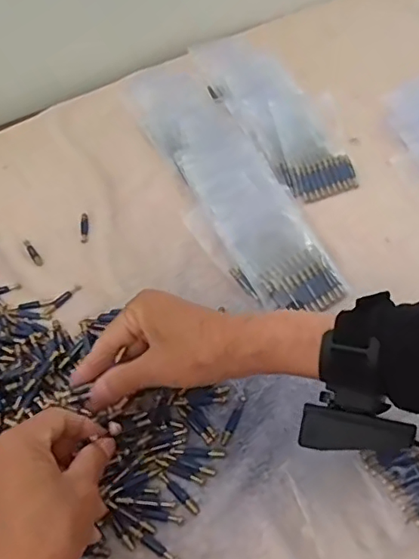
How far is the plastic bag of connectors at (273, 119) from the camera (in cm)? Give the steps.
Edge pixels: (216, 41), (337, 194)
Actual span ≈ 22.6 cm
Span in pixels = √((337 − 216)² + (194 − 41)²) = 195 px
Focal length ≈ 550 px
Distance from the camera = focal length × actual span / span in pixels = 550 × 22.6 / 195 = 63.7 cm
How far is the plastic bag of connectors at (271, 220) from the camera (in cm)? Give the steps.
Edge pixels: (196, 109), (321, 310)
Actual span ≈ 22.8 cm
Span in pixels = √((321 − 196)² + (310 − 109)²) = 237 px
Distance from the camera = focal length × actual span / span in pixels = 550 × 22.8 / 237 = 52.9 cm
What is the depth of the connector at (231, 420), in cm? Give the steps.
Edge pixels: (245, 395), (221, 445)
Actual span ≈ 4.2 cm
Span in pixels = √((245 − 221)² + (445 − 395)²) = 55 px
Distance from the camera = focal length × actual span / span in pixels = 550 × 4.2 / 55 = 42.0 cm
